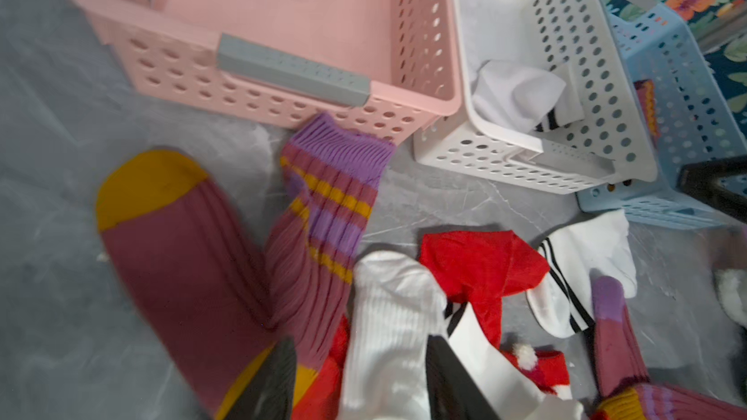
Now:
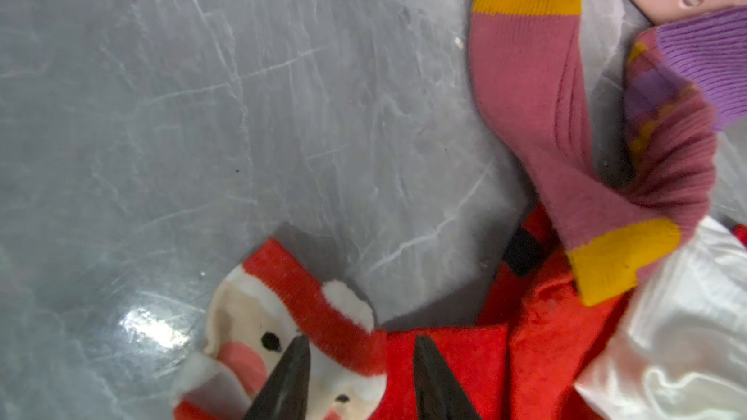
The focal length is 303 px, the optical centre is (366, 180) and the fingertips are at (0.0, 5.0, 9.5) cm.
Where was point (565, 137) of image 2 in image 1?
[238, 278]
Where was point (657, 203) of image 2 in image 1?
[273, 325]
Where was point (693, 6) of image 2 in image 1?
[299, 118]
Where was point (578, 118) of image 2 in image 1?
[242, 254]
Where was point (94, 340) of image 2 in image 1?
out of view
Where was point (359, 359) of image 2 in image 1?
out of view
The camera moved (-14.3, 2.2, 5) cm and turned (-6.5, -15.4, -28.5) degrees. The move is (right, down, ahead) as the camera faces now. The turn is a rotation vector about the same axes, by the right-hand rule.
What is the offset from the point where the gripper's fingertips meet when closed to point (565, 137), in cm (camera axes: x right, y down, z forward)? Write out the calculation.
In image 1: (238, 278)
Lens distortion: small
Corrected for the turn = (238, 278) rotated by (6.5, 15.4, 28.5) degrees = (305, 190)
Disparity in x = 305 - 565 = -260 px
Pixels from centre = 305 - 366 = -61 px
Depth = (focal length * move right - pixels from centre * move ahead) / disparity = (303 * (-14.3) - (-61) * 5) / (-260) = (-4332.9 - (-305)) / (-260) = -4027.9 / (-260) = 15.5 cm
Right of the camera = (x - centre x) * depth / focal length = (565 - 366) * 15.5 / 303 = 10.2 cm
Down from the camera = (y - centre y) * depth / focal length = (137 - 180) * 15.5 / 303 = -2.2 cm
Offset = (right, down, depth) - fingertips = (10.2, -2.2, 15.5) - (0.0, 5.0, 9.5) = (10.2, -7.2, 6.0) cm
Is that point where the fingertips would close? no
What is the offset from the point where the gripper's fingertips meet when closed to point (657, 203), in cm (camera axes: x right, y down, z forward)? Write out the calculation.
In image 1: (273, 325)
Lens distortion: small
Corrected for the turn = (273, 325) rotated by (6.5, 15.4, 28.5) degrees = (313, 242)
Disparity in x = 313 - 657 = -344 px
Pixels from centre = 313 - 366 = -53 px
Depth = (focal length * move right - pixels from centre * move ahead) / disparity = (303 * (-14.3) - (-53) * 5) / (-344) = (-4332.9 - (-265)) / (-344) = -4067.9 / (-344) = 11.8 cm
Right of the camera = (x - centre x) * depth / focal length = (657 - 366) * 11.8 / 303 = 11.3 cm
Down from the camera = (y - centre y) * depth / focal length = (203 - 180) * 11.8 / 303 = 0.9 cm
Offset = (right, down, depth) - fingertips = (11.3, 0.9, 11.8) - (0.0, 5.0, 9.5) = (11.3, -4.1, 2.3) cm
Is that point where the fingertips would close? no
